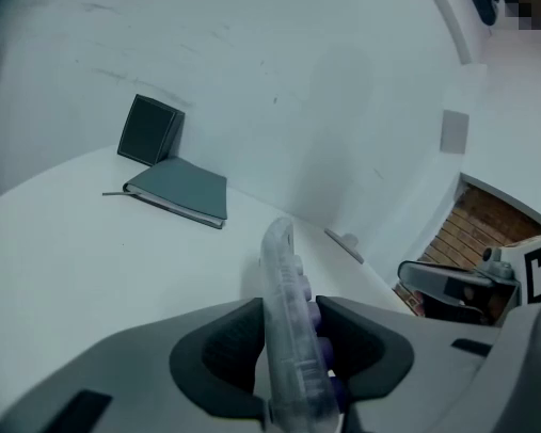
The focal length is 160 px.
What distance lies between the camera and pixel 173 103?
0.316 meters

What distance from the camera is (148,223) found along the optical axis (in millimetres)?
183

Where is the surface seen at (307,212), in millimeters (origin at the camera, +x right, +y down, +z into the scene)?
(135, -14, 574)

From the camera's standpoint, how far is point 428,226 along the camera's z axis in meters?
0.641

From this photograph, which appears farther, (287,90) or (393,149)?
(393,149)

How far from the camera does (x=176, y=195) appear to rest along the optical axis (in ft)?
0.795

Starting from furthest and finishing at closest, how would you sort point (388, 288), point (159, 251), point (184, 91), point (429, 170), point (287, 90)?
point (429, 170) → point (388, 288) → point (287, 90) → point (184, 91) → point (159, 251)

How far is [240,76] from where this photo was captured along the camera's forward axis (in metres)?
0.321

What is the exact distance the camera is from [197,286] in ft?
0.497

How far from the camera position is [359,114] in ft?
1.423

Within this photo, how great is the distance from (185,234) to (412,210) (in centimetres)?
103.3

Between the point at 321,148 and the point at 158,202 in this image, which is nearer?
the point at 158,202

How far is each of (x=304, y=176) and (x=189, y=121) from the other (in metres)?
0.360

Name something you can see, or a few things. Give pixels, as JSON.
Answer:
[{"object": "calculator", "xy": [289, 313]}]

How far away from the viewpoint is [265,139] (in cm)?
41.5

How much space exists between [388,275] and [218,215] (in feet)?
3.136

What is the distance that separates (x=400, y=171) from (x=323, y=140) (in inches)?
18.58

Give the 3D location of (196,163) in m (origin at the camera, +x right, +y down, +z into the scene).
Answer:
(-0.194, -0.138, 0.401)
